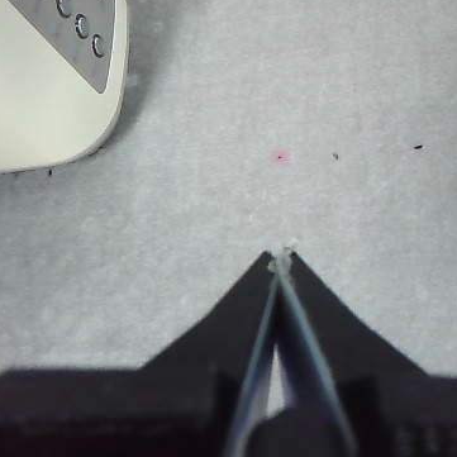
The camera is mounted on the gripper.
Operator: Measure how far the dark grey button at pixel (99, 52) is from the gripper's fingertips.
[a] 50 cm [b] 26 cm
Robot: b
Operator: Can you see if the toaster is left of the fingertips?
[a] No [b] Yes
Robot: b
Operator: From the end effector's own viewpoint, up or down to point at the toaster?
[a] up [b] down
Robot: a
